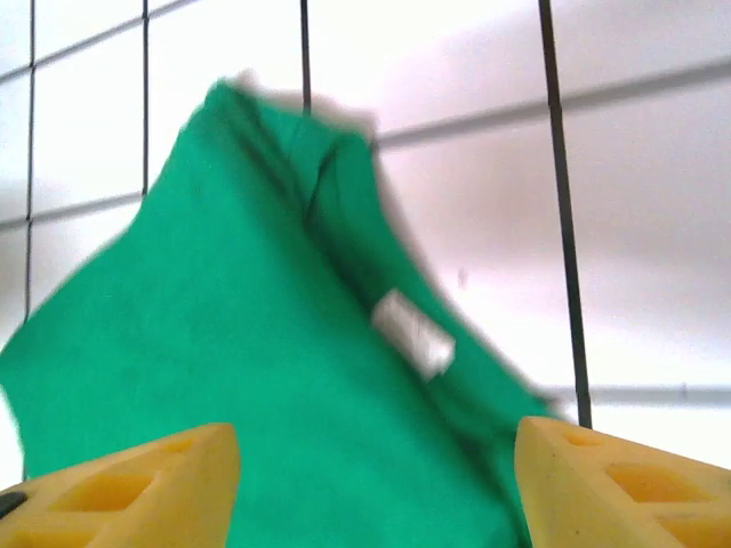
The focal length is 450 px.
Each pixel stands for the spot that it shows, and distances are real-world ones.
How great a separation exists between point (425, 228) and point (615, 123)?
2.88 inches

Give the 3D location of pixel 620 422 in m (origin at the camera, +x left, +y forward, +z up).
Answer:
(-0.082, 0.144, -0.046)

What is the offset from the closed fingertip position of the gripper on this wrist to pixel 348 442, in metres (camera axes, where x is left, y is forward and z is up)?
(0.008, 0.060, -0.021)

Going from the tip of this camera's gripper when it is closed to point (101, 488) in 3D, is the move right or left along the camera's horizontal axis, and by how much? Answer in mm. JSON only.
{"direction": "left", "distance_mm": 44}

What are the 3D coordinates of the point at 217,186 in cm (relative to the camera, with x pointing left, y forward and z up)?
(6.0, 18.3, 3.7)

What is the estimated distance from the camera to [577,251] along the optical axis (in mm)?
152

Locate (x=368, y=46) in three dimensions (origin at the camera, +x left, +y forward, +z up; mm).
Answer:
(-1, 189, 98)

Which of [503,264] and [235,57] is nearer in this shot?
[503,264]

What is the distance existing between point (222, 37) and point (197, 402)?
0.574 feet

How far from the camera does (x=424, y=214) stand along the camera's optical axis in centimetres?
17.5

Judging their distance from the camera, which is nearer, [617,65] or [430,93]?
[617,65]

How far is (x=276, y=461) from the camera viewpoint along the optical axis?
164mm

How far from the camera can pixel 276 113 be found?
0.652ft

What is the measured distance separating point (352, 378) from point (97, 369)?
0.13m

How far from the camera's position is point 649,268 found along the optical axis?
14.3 centimetres

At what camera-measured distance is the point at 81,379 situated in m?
0.21

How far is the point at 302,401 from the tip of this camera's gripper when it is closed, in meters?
0.07

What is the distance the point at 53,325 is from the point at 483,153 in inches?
8.58

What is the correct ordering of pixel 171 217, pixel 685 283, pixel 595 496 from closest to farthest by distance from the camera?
pixel 595 496, pixel 685 283, pixel 171 217

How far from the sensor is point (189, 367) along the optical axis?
18.6cm

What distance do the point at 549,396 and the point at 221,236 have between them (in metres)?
0.14

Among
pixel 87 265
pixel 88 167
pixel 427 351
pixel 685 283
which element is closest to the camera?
pixel 685 283

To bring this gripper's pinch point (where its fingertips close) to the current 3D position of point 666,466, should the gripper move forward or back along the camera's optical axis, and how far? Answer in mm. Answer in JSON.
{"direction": "back", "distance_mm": 24}

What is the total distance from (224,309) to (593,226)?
13.9 centimetres

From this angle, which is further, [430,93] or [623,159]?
[430,93]

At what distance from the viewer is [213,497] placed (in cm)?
8.0

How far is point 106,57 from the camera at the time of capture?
25.6cm
